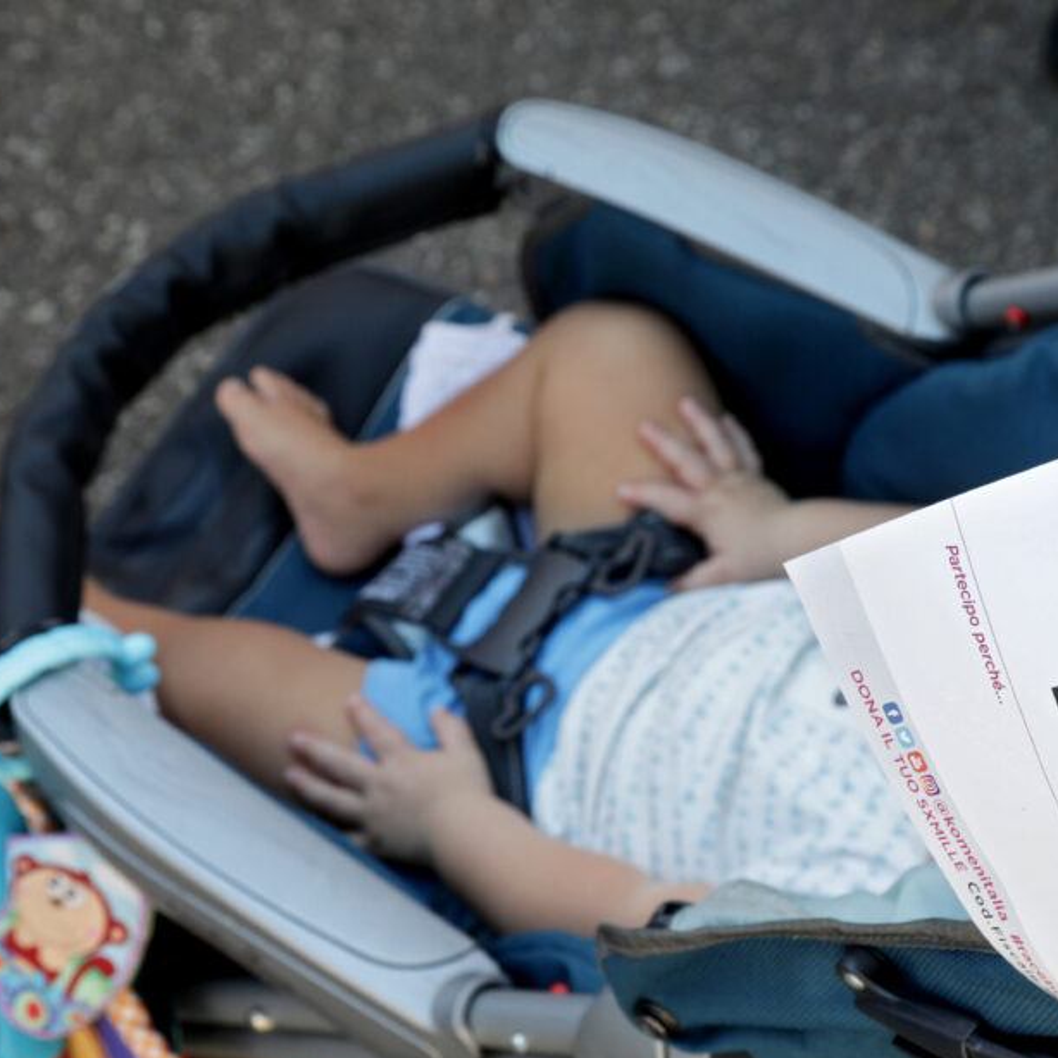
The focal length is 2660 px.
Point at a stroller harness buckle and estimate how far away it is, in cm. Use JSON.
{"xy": [517, 626], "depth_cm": 117.6}
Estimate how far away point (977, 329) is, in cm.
113.7
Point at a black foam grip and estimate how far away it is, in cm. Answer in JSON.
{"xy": [178, 316], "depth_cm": 111.0}
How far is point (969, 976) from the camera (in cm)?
78.3
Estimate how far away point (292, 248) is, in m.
1.121
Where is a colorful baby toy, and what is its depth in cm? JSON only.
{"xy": [26, 926], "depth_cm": 101.0}
